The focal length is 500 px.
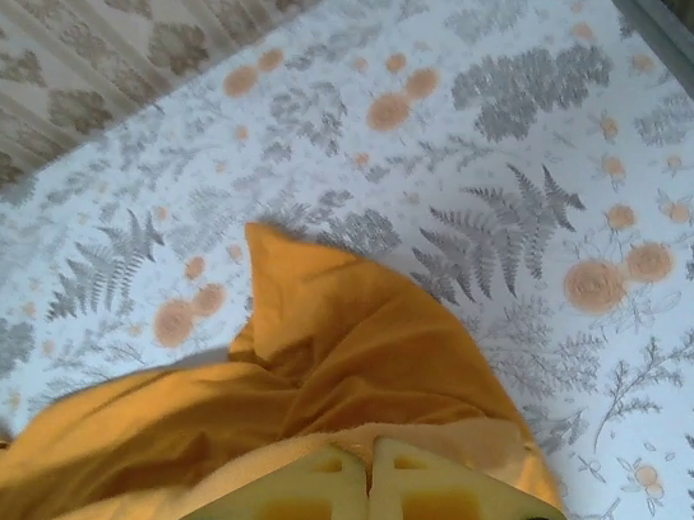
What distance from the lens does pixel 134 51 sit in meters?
0.550

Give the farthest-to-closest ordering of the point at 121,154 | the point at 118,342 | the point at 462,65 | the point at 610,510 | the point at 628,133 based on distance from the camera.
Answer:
the point at 121,154 → the point at 118,342 → the point at 462,65 → the point at 628,133 → the point at 610,510

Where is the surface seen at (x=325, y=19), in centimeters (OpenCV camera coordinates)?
(-2.2, -25.3, 53.0)

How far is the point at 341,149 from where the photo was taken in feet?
1.545

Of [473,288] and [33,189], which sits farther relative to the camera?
[33,189]

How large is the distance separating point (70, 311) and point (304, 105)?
0.323 meters

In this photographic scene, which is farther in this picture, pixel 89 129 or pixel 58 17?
pixel 89 129

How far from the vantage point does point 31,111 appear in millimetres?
568

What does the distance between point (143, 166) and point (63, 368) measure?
0.227m

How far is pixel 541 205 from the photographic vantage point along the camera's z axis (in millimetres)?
388

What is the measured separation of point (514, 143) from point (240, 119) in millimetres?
280

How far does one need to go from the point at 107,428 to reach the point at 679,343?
1.493 feet

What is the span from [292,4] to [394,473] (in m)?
0.587

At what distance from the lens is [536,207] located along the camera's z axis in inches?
15.31

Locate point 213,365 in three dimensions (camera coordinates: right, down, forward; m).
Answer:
(-0.112, 0.089, 0.420)

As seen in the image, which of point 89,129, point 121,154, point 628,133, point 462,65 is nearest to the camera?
point 628,133

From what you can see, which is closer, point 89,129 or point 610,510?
point 610,510

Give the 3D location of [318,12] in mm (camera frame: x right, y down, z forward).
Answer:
(-30, -265, 538)

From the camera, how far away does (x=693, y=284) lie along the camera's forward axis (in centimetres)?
33.4

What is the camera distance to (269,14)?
0.565m

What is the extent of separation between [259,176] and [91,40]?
0.232m

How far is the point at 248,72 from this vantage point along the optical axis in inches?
21.48

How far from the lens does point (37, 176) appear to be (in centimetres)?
61.1
